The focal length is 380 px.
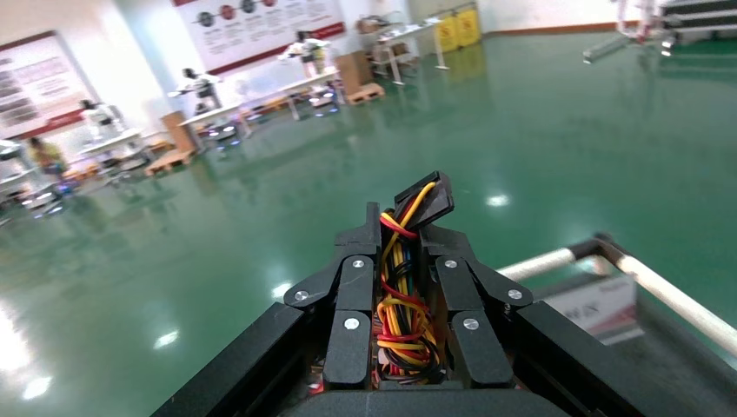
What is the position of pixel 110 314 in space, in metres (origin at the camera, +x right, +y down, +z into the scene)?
(-1.865, 0.733, 2.687)

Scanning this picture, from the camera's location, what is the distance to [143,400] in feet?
6.256

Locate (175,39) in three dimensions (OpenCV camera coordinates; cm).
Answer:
(-312.3, -275.4, 597.8)

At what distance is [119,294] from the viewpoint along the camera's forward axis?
2.913 metres

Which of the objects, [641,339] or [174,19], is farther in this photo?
[174,19]

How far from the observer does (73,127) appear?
5957 mm

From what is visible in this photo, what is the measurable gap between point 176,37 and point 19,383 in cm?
540.3

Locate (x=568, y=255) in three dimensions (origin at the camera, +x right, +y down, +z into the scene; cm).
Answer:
(34.6, 7.6, 66.2)

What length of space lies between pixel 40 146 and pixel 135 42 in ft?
7.351

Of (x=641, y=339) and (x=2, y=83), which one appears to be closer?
(x=641, y=339)

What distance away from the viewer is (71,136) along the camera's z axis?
5.982 m

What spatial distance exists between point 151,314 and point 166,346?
1.389 feet

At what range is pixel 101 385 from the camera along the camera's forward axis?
6.847 ft

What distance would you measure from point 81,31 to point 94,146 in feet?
5.624

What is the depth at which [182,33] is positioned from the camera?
598.3 centimetres

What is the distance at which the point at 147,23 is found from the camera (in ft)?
18.965

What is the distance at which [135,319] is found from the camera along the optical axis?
100.77 inches

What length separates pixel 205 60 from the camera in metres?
6.236

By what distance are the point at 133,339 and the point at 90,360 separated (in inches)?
9.80

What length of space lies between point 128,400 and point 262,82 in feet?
18.493
